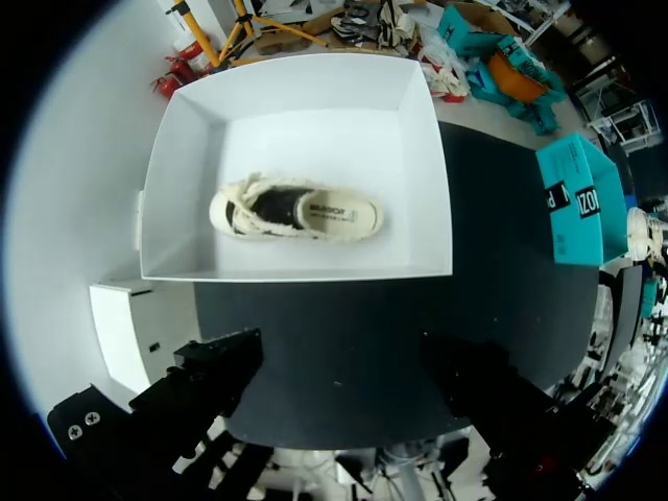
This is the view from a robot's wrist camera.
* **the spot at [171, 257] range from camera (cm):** 27.5
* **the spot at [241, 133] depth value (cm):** 34.0
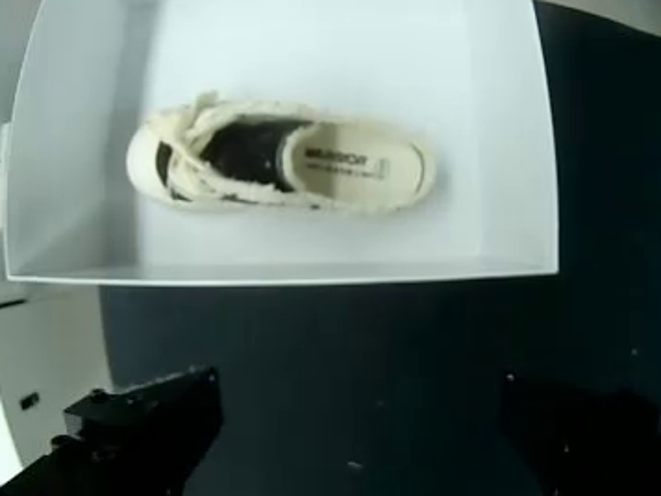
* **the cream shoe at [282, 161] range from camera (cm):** 25.9
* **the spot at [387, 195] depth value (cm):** 30.6
